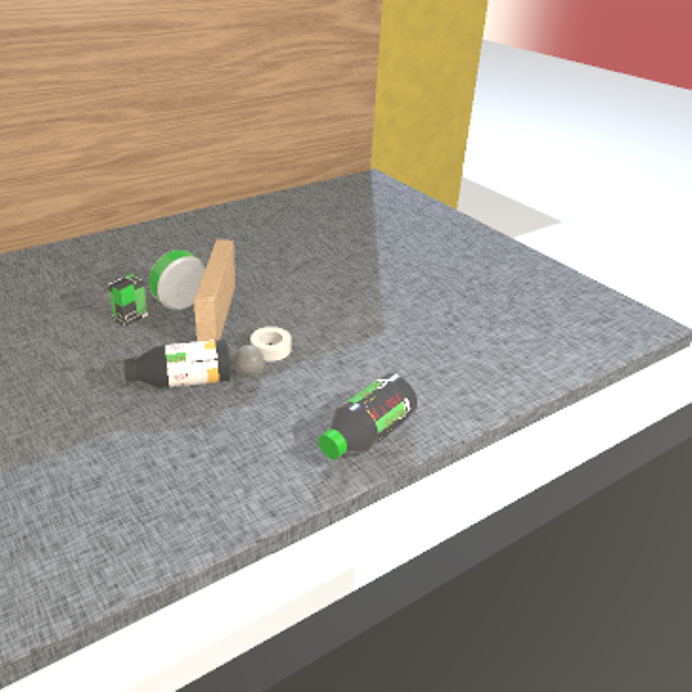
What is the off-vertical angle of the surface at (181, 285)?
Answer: 0°
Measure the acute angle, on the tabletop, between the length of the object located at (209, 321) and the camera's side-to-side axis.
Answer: 89°
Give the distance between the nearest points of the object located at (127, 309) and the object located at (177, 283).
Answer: 0.5 inches
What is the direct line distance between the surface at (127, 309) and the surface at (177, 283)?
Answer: 3.1 inches
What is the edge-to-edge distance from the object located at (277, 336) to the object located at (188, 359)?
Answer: 1.6 inches
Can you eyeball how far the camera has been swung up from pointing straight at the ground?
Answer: 55°
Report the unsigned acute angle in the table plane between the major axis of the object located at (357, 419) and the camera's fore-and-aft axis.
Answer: 38°
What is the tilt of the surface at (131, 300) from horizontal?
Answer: 89°
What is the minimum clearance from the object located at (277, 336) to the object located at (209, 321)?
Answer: 1.8 inches
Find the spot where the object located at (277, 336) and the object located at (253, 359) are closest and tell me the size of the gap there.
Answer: 0.6 inches
